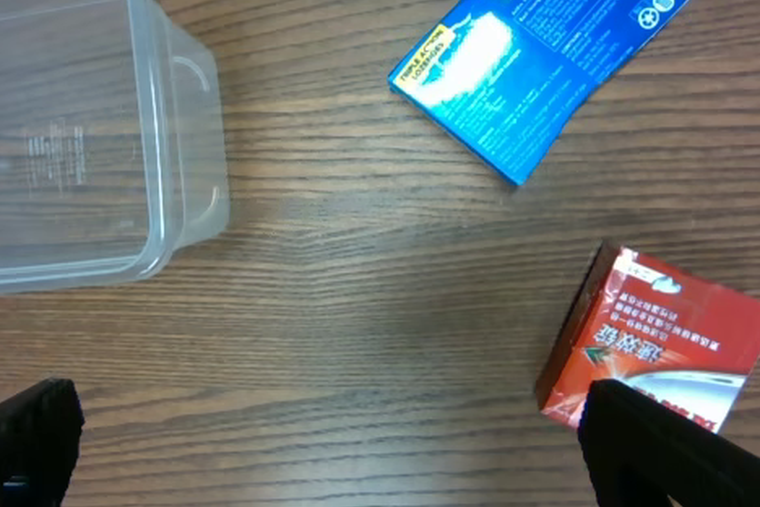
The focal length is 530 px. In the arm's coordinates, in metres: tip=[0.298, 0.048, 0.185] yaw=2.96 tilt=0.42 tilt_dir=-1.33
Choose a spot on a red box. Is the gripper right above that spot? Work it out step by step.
Red box: at (665, 332)
Going straight down, the gripper lands at: (388, 264)
Offset right in the image ≈ 0.123 m
Offset up in the image ≈ -0.021 m
Image right, in the arm's axes = (cos(yaw), sin(yaw)) = (cos(2.96), sin(2.96)) = (-0.984, 0.181)
Image up, in the arm's axes = (-sin(yaw), cos(yaw)) = (-0.181, -0.984)
Move = offset right × image right + offset up × image up = 0.123 × (-0.984, 0.181) + (-0.021) × (-0.181, -0.984) = (-0.117, 0.043) m
Target = tip + move = (0.298, 0.048) + (-0.117, 0.043) = (0.181, 0.091) m
Length of the move = √((-0.117)² + 0.043²) = 0.125 m
Lined up (within 0.02 m)? 0.125 ≥ 0.02, so no
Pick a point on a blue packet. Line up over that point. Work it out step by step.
Blue packet: at (567, 4)
Going straight down, the gripper lands at: (388, 264)
Offset right in the image ≈ 0.080 m
Offset up in the image ≈ 0.123 m
Image right, in the arm's axes = (cos(yaw), sin(yaw)) = (cos(2.96), sin(2.96)) = (-0.984, 0.181)
Image up, in the arm's axes = (-sin(yaw), cos(yaw)) = (-0.181, -0.984)
Move = offset right × image right + offset up × image up = 0.080 × (-0.984, 0.181) + 0.123 × (-0.181, -0.984) = (-0.101, -0.107) m
Target = tip + move = (0.298, 0.048) + (-0.101, -0.107) = (0.197, -0.059) m
Length of the move = √((-0.101)² + (-0.107)²) = 0.147 m
Lined up before moving (within 0.02 m)? 0.147 ≥ 0.02, so no
